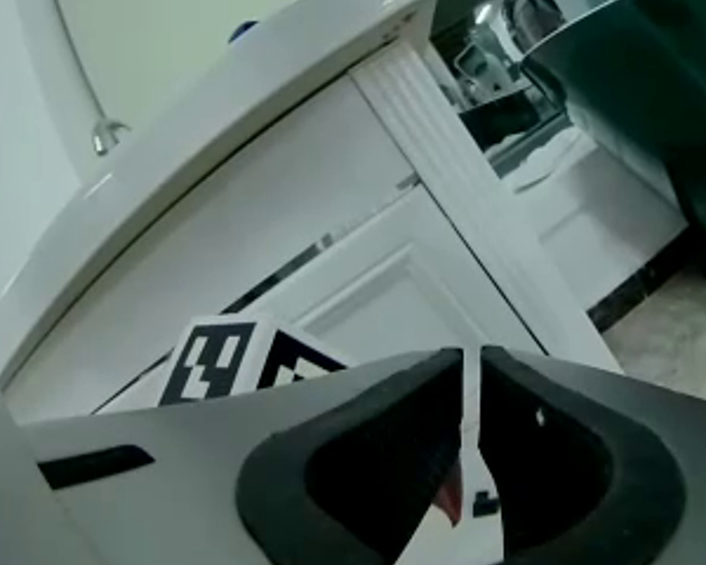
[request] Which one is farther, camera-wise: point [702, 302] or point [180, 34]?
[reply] point [180, 34]
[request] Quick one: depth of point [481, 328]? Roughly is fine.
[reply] 310 mm
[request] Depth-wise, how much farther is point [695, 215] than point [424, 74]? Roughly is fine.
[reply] 145 mm
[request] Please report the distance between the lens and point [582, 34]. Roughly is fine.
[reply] 220 mm
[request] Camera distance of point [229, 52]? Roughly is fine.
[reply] 210 mm
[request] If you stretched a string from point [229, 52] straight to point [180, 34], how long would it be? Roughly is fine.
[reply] 890 mm
